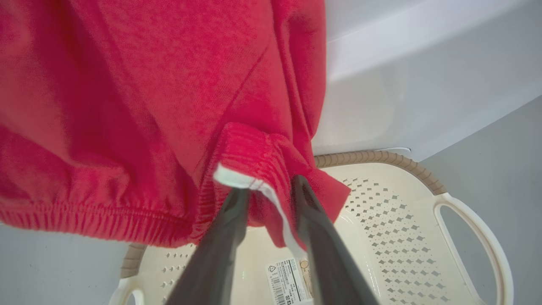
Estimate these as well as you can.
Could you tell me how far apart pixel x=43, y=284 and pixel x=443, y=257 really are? around 48.9 cm
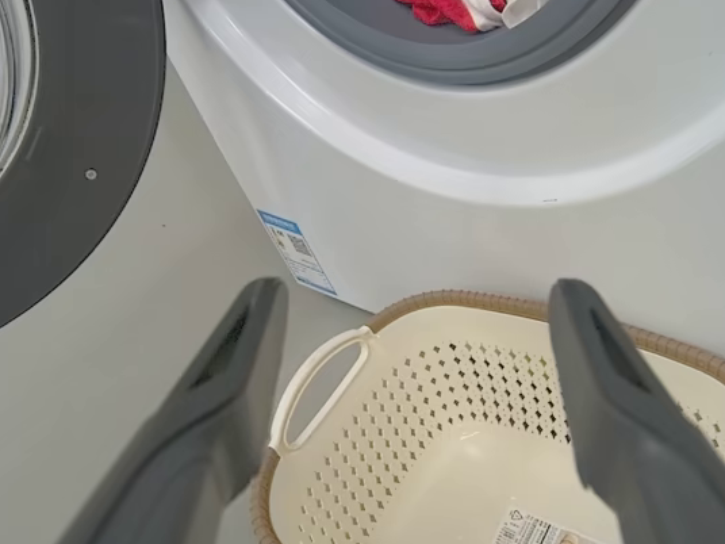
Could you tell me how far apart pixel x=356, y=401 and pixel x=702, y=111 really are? around 32.0 cm
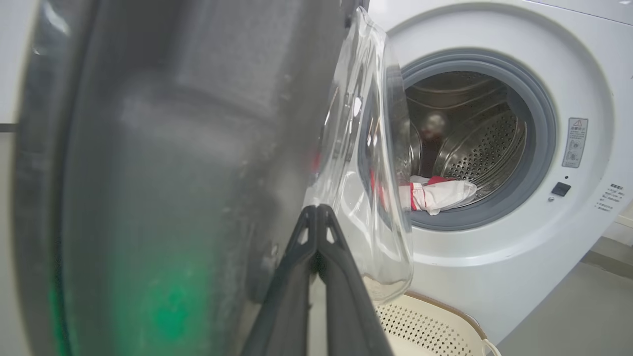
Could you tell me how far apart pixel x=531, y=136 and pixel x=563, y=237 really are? around 19.4 cm
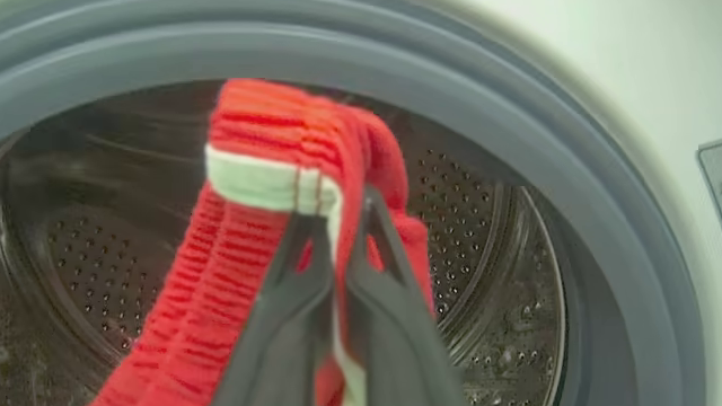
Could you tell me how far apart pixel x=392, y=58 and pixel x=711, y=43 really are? around 9.2 cm
